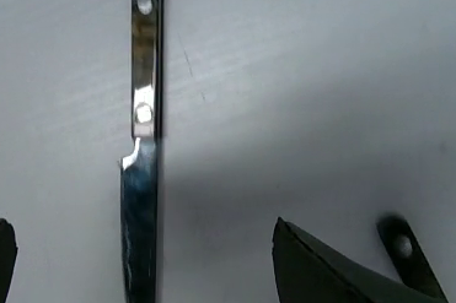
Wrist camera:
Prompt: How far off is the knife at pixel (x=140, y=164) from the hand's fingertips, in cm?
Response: Approximately 7.8 centimetres

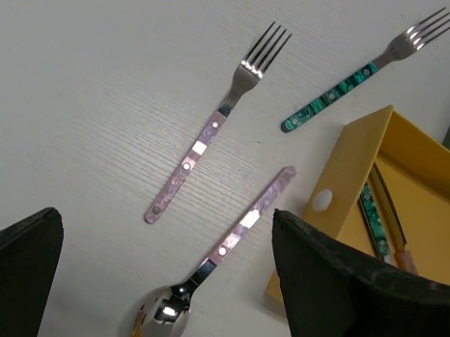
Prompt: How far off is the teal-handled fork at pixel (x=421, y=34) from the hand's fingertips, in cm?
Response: Approximately 39.9 centimetres

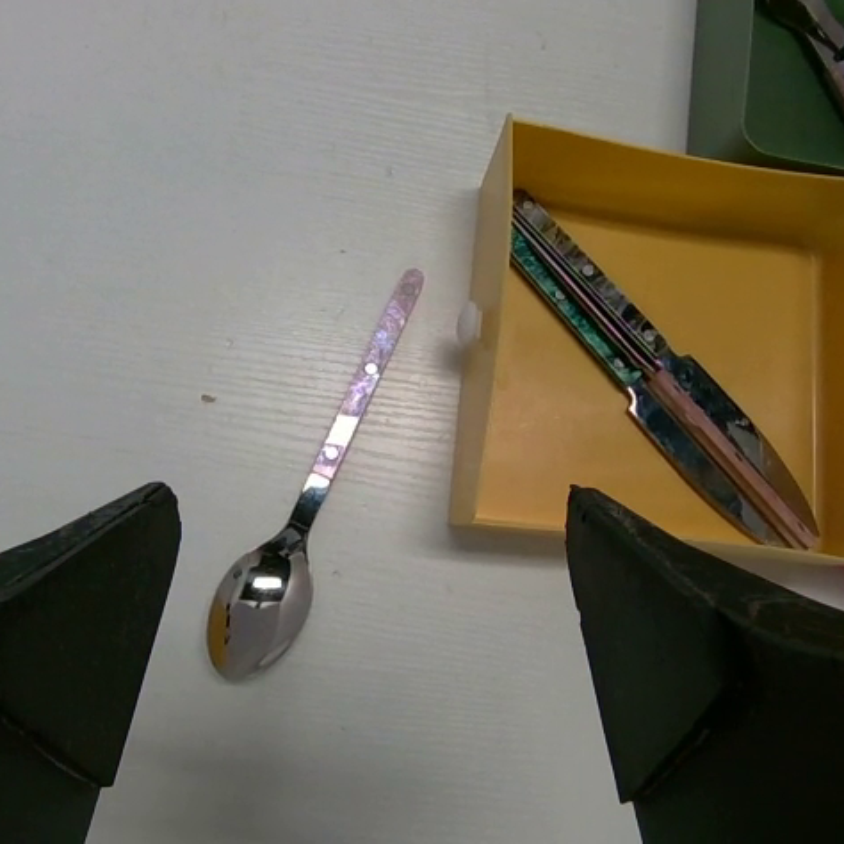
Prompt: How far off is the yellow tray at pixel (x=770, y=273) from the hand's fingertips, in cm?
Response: Approximately 32.7 centimetres

